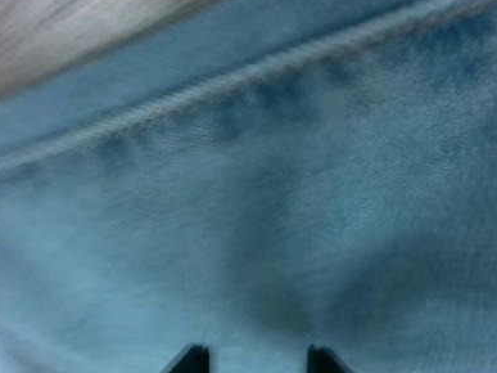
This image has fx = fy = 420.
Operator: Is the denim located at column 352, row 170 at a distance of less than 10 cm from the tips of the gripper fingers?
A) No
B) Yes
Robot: B) Yes
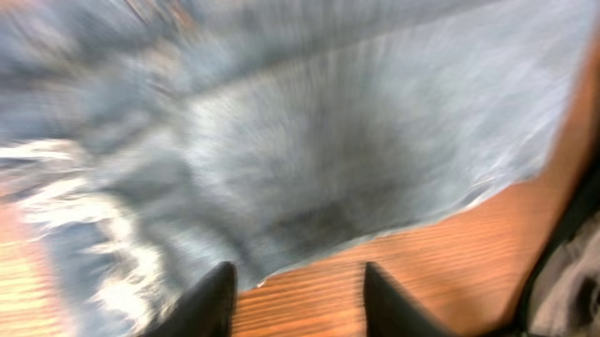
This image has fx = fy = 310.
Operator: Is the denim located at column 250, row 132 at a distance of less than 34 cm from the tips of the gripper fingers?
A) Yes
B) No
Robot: A) Yes
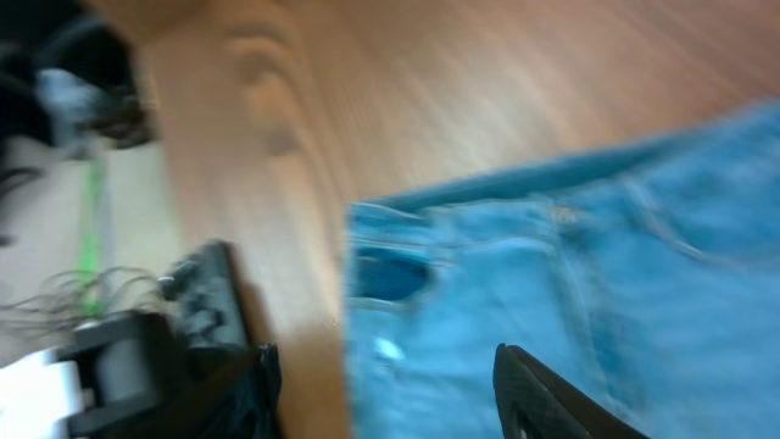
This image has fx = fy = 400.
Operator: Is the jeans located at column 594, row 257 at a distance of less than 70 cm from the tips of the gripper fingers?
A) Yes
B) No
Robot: A) Yes
